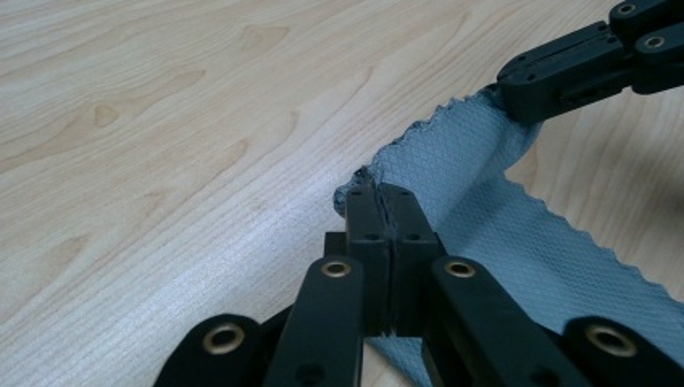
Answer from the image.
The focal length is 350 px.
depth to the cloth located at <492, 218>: 17.5 cm
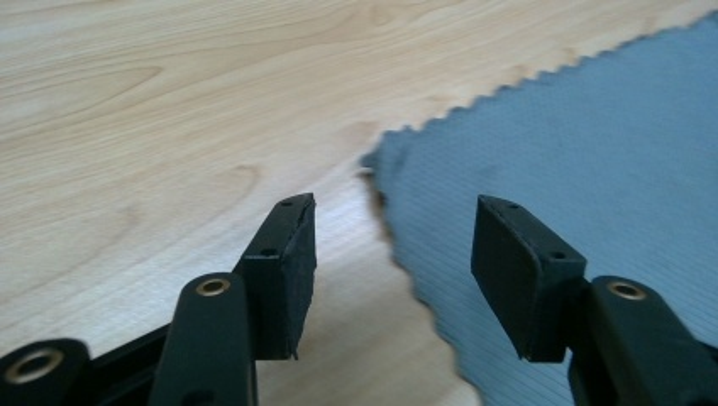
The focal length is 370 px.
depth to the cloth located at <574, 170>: 15.0 cm
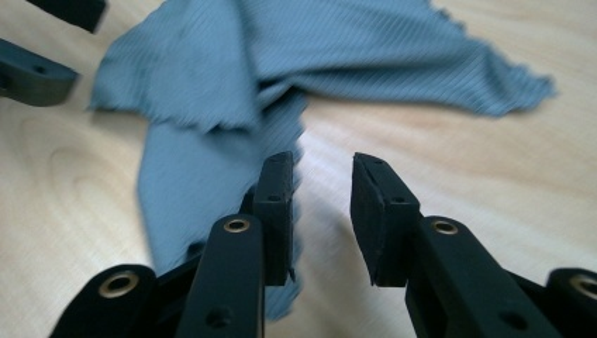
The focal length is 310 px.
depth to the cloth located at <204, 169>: 10.9 cm
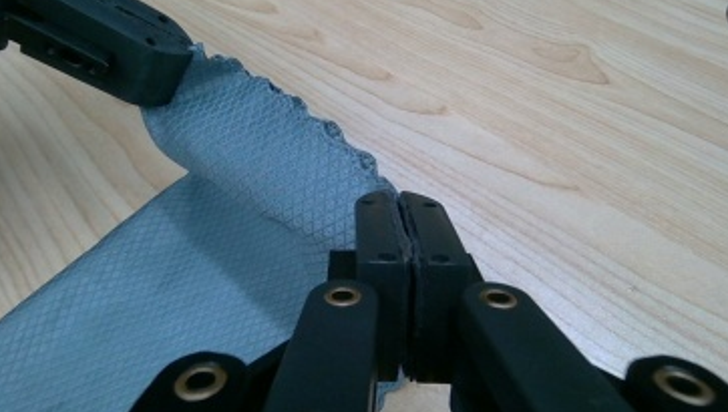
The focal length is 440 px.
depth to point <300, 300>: 14.8 cm
